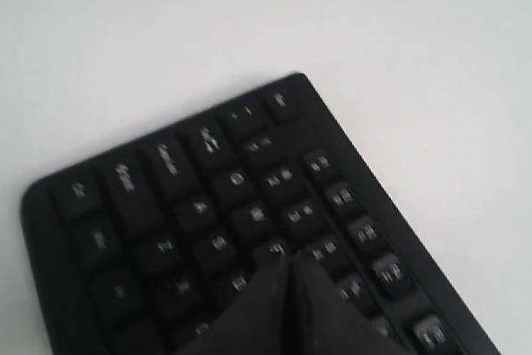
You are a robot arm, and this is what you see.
the keyboard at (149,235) forward separation from fingertips along the gripper's pointing direction: 5.9 cm.
the keyboard left-right relation to gripper: Left.
